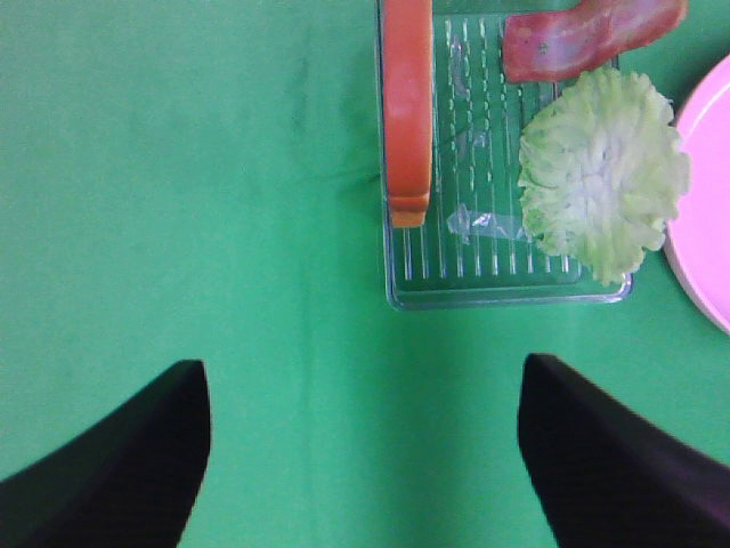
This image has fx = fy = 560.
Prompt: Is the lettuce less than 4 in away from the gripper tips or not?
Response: no

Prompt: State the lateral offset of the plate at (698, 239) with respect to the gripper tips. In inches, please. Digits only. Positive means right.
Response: 8.3

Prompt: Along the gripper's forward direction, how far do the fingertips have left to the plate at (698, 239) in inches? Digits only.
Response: 8.9

